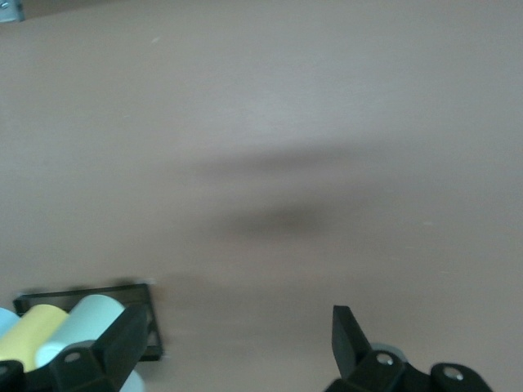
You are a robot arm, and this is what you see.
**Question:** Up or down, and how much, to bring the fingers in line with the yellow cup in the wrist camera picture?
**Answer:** down by 13.3 cm

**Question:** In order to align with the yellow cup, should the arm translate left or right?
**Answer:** left

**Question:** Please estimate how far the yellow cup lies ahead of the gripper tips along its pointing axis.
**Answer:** around 18.9 cm

